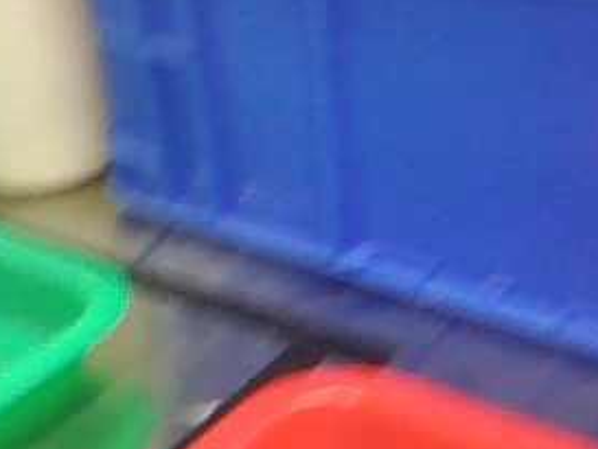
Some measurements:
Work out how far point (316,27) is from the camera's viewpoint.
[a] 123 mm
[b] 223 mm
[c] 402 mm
[c]
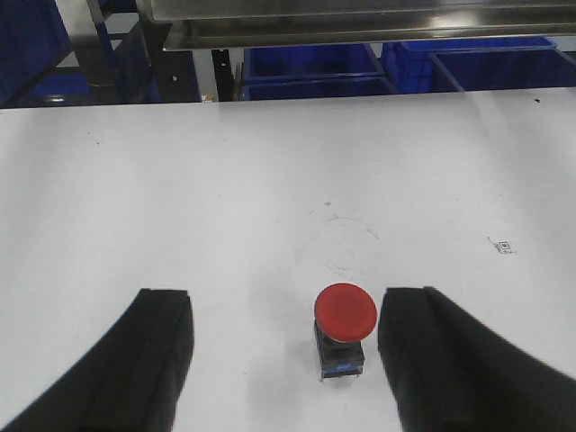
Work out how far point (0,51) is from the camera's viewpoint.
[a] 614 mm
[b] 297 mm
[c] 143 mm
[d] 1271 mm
[a]
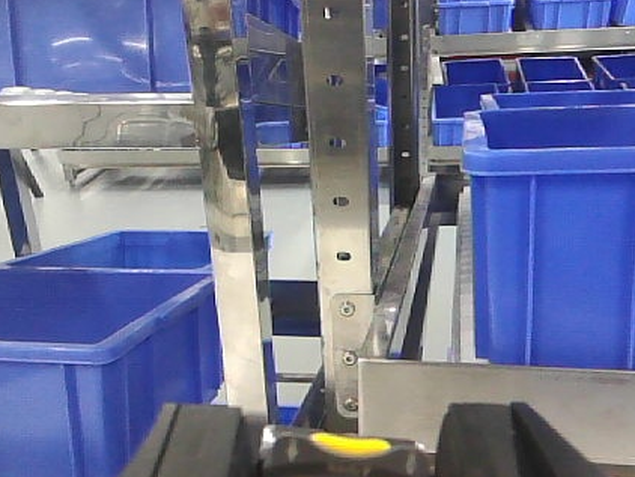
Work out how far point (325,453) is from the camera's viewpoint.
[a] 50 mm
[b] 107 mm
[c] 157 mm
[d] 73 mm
[b]
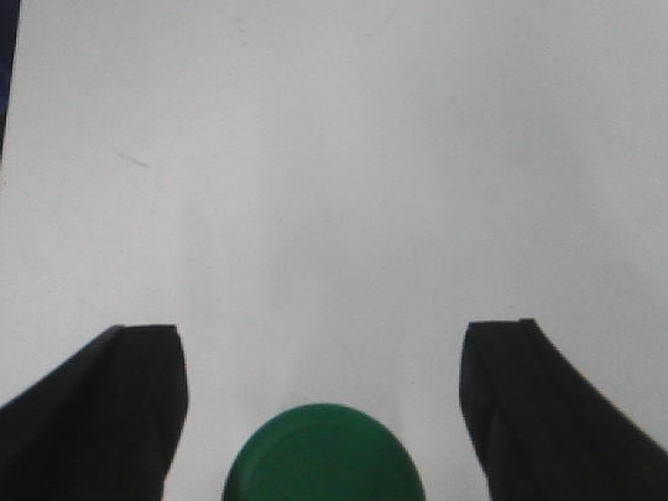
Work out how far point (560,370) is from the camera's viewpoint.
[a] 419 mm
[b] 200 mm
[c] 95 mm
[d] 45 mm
[c]
